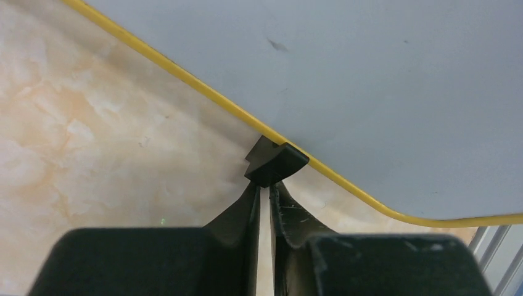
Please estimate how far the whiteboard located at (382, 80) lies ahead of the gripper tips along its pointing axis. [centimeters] 4.3
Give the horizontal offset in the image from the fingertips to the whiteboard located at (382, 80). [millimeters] 65 to the right
